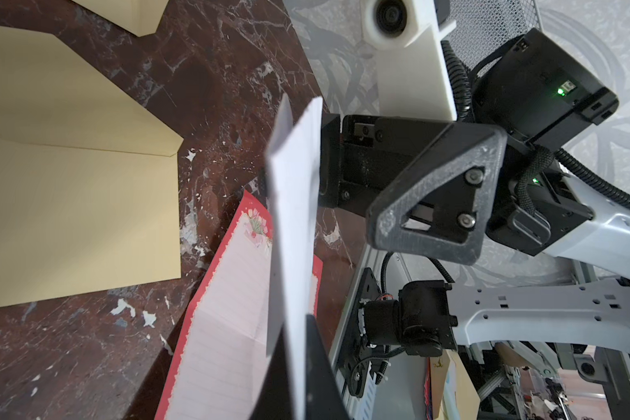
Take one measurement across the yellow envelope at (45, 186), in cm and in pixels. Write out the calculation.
Actual size ≈ 17.7 cm
Endpoints: (45, 33), (45, 298)
Apparent size = 298 − 33 = 265 px
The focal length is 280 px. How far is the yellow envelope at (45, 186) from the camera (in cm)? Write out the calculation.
Depth = focal length × actual size / apparent size = 280 × 17.7 / 265 = 18.7 cm
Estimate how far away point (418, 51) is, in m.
0.159
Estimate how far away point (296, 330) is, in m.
0.067
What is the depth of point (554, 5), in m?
0.480
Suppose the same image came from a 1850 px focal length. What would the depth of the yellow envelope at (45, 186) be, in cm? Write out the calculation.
Depth = focal length × actual size / apparent size = 1850 × 17.7 / 265 = 123.6 cm
